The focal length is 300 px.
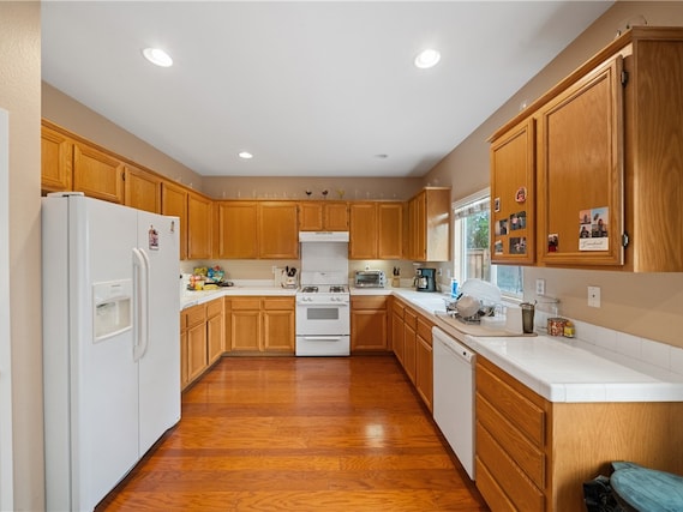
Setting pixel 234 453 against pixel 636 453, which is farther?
pixel 234 453

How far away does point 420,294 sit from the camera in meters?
3.71

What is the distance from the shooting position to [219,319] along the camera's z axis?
3.84m

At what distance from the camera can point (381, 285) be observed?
14.5 feet

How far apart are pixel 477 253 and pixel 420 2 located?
90.1 inches

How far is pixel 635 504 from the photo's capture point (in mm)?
865

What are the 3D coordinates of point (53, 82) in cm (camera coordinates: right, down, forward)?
(-201, -121, 215)

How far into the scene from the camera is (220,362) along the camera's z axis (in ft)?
12.8

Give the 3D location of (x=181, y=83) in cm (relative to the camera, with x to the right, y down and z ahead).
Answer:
(-110, -119, 211)

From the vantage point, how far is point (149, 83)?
2.12m

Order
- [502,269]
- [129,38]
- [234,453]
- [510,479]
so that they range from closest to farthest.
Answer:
[510,479] → [129,38] → [234,453] → [502,269]

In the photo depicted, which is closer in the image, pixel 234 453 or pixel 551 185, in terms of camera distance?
pixel 551 185

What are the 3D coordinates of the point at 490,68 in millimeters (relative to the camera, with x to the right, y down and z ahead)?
(954, -1197, 1928)

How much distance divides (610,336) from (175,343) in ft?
9.28

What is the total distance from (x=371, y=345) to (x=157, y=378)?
258cm

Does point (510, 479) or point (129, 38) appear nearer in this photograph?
point (510, 479)

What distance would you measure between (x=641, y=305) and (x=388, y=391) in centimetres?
224

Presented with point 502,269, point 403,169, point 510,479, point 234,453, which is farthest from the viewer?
point 403,169

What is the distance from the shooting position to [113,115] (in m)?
2.65

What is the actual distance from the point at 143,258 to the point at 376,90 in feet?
6.40

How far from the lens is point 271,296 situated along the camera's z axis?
407 cm

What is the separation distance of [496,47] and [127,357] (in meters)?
2.84

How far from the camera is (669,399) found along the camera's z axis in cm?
108
